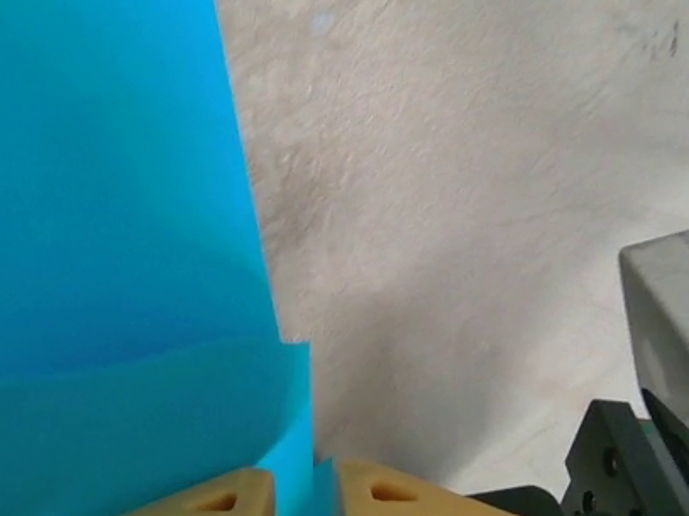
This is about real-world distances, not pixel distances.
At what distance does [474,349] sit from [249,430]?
0.320 feet

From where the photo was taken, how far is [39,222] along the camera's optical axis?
67 millimetres

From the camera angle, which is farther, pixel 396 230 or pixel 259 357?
pixel 396 230

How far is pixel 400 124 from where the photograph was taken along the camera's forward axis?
120 millimetres

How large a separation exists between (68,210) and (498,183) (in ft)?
0.359

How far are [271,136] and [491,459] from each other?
158 millimetres

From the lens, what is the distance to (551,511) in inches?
5.72

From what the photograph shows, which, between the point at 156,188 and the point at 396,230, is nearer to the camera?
the point at 156,188

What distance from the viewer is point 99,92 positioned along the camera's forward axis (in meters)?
0.068

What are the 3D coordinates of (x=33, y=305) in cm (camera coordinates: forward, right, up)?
(6.9, -3.4, -0.5)

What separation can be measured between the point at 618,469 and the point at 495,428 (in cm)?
6.5

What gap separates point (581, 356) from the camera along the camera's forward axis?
0.256 m

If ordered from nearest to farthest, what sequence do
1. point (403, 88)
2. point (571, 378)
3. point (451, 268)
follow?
point (403, 88)
point (451, 268)
point (571, 378)

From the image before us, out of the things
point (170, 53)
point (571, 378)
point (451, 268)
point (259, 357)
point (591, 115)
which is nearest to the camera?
point (170, 53)

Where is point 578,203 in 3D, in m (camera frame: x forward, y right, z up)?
(0.199, 0.068, 0.016)

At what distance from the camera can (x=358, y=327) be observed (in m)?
0.131

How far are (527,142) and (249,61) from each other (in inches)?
3.59

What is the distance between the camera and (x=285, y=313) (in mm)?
113

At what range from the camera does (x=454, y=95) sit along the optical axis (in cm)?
13.0

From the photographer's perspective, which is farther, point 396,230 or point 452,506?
point 396,230

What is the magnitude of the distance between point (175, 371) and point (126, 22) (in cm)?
4.2

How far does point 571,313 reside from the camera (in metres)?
0.230

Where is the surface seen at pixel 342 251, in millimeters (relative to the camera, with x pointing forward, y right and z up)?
(119, 0, 1)
